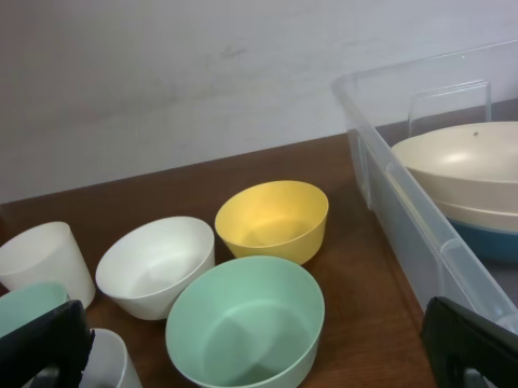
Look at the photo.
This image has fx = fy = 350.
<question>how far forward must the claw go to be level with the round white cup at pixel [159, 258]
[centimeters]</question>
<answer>Approximately 25.0 cm.</answer>
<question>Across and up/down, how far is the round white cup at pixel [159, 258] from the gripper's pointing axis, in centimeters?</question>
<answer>Left: 11.3 cm, down: 16.5 cm.</answer>
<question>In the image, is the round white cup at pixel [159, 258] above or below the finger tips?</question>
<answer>Above.</answer>
